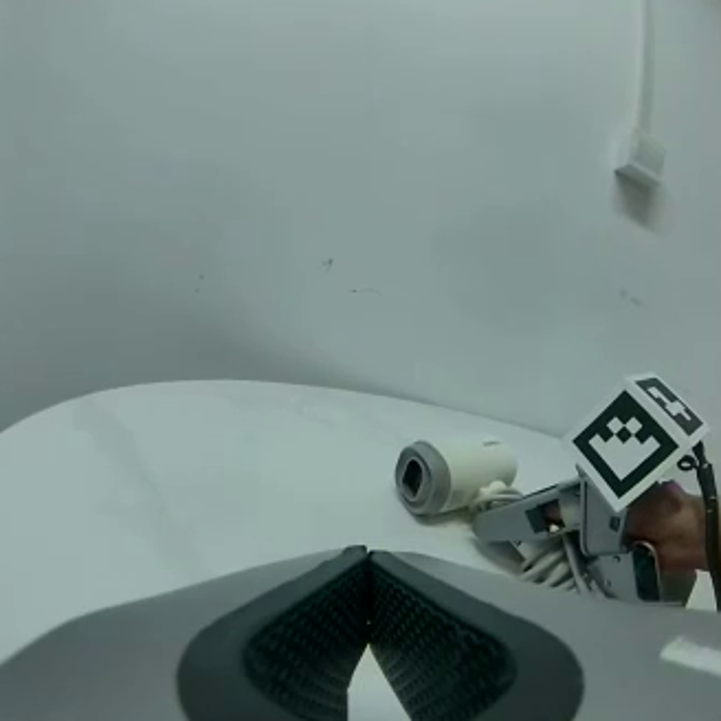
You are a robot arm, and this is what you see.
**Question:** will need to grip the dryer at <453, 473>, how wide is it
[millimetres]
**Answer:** Approx. 76 mm

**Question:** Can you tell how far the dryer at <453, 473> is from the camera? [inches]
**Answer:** Approx. 11.8 in

